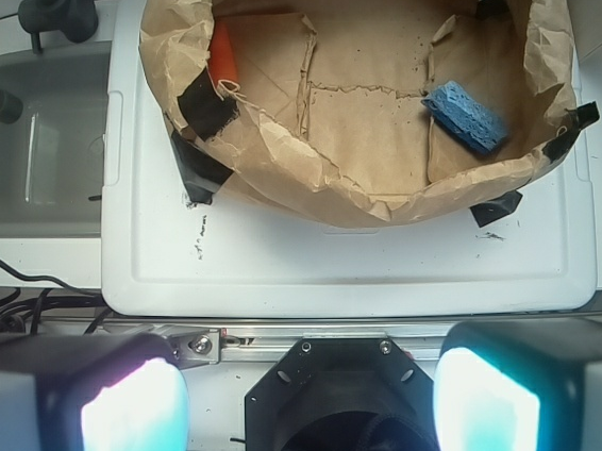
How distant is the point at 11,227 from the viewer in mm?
304

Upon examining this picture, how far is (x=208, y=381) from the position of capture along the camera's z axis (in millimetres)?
281

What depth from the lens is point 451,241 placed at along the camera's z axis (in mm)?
286

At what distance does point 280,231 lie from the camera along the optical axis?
0.289 m

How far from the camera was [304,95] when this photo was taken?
0.954 ft

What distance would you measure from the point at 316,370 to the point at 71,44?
0.373 m

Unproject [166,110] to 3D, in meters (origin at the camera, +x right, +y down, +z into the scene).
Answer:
(-0.074, -0.063, 0.190)

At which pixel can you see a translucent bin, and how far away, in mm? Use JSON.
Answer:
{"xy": [37, 153], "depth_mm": 323}

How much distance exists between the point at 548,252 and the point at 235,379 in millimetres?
280

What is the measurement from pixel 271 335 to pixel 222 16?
272 mm

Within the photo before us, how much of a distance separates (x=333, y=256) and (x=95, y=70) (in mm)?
283

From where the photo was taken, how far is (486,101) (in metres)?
0.290

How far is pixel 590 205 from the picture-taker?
0.289 meters

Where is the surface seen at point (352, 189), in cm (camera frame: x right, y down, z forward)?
(2.3, -1.6, 16.0)

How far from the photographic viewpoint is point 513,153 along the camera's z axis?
0.265m
